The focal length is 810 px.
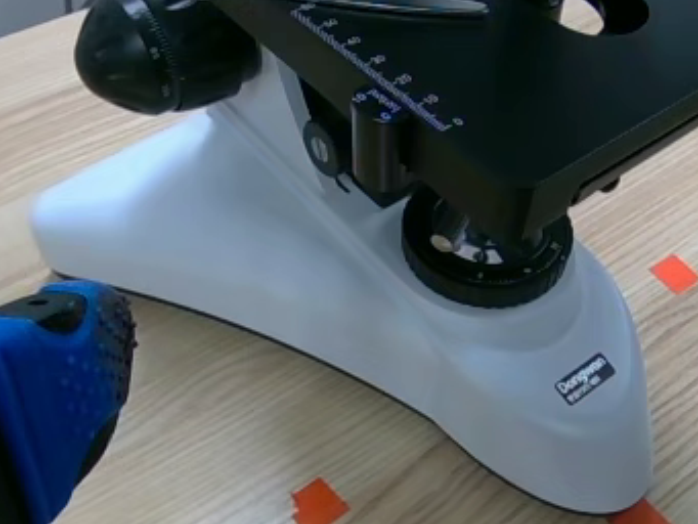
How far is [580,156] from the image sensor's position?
0.181 metres

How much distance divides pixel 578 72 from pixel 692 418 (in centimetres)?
20.8

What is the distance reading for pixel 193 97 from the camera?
0.307 m

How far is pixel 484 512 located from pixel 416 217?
122 millimetres

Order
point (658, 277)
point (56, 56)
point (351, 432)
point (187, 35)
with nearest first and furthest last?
point (187, 35) < point (351, 432) < point (658, 277) < point (56, 56)

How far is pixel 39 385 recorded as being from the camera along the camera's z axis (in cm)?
9.4

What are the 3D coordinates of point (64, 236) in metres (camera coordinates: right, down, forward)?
(-0.134, -0.011, 0.389)

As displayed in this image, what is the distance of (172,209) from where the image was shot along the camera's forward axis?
0.369m

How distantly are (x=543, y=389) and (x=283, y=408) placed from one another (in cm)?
12.0

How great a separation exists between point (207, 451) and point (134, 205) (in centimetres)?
11.8

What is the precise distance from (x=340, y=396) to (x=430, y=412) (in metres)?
0.055

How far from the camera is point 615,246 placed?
1.362 ft

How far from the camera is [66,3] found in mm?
1495

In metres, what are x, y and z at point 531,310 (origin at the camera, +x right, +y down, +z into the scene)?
(0.068, 0.018, 0.297)

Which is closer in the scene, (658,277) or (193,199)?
(193,199)

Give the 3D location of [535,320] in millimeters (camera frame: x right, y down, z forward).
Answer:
(70, 22, 297)

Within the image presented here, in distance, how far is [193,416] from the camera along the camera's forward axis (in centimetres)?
35.1

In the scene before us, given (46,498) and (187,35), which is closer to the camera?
(46,498)

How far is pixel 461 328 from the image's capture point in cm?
29.6

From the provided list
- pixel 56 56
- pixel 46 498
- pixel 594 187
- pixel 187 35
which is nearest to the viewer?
pixel 46 498

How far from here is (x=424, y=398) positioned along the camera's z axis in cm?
31.5

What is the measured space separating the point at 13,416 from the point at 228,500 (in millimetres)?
248

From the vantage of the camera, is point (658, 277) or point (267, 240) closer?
point (267, 240)
